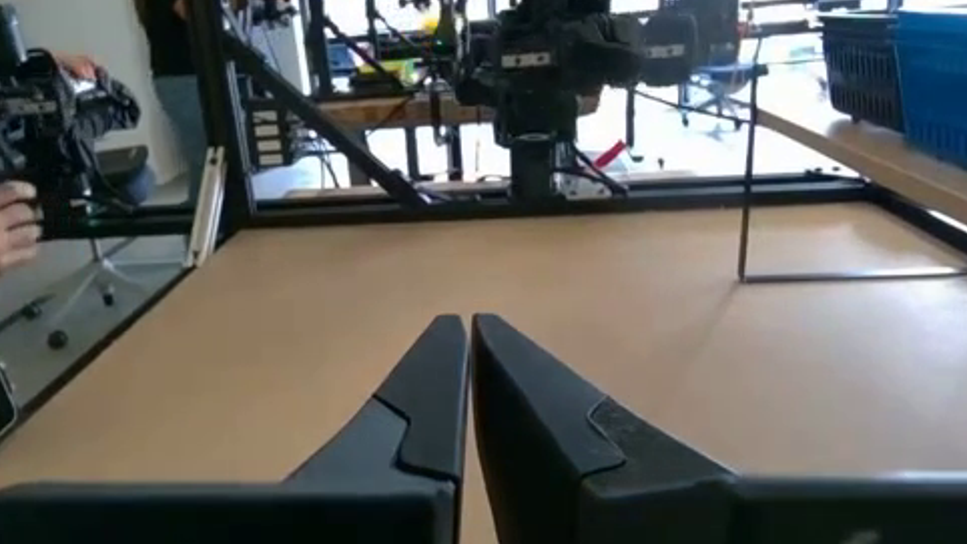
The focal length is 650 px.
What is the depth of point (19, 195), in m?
0.540
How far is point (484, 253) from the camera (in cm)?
64.3
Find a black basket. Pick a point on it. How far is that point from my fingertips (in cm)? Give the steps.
Where the fingertips would meet: at (484, 356), depth ≈ 10.9 cm
Black basket: at (859, 59), depth ≈ 39.6 cm
Ahead = object depth − fingertip depth = 39.6 − 10.9 = 28.7 cm
Right of the fingertips ≈ 25.9 cm
Down from the fingertips ≈ -13.3 cm
Total distance = √(ahead² + right² + down²) = √(28.7² + 25.9² + (-13.3)²) = 40.9 cm
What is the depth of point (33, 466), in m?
0.396
